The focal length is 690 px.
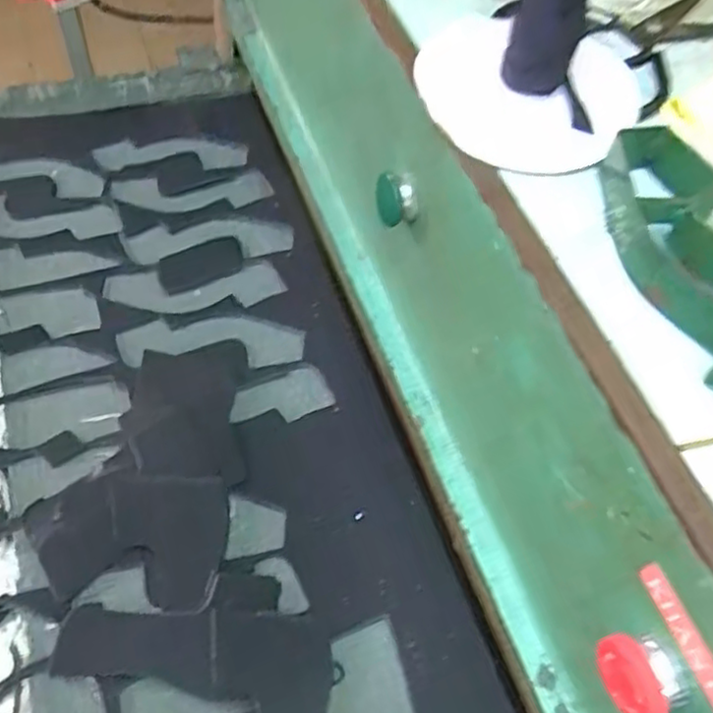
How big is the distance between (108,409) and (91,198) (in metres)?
0.265

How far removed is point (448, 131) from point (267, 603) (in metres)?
0.362

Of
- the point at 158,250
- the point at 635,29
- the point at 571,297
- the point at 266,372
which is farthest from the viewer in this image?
the point at 158,250

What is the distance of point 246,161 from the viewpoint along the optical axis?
77.7 centimetres

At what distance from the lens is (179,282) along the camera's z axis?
689 mm

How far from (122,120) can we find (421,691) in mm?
689

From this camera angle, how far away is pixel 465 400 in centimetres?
47.3

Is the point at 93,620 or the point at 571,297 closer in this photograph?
the point at 571,297

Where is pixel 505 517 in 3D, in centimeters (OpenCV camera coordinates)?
(9.9, 10.6, 46.0)

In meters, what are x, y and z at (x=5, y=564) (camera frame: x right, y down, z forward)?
(-0.286, 0.170, 0.564)

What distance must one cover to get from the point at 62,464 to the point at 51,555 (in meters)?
0.079

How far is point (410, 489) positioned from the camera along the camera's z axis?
57.7 cm

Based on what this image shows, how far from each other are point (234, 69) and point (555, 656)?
2.477 ft

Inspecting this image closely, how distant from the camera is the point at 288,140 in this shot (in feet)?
2.303

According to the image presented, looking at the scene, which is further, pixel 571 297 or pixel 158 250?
pixel 158 250

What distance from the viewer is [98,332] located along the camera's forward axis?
656 millimetres

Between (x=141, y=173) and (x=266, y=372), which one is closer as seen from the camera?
(x=266, y=372)

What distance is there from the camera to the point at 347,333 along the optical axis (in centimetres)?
64.2

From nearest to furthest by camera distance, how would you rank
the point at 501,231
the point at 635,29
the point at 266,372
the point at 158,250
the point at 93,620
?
the point at 501,231 → the point at 635,29 → the point at 93,620 → the point at 266,372 → the point at 158,250

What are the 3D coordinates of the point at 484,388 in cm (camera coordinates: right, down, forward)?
(8.1, 2.0, 44.0)

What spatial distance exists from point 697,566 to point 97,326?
0.550 meters

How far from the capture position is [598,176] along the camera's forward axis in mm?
393

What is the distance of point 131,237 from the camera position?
725 millimetres
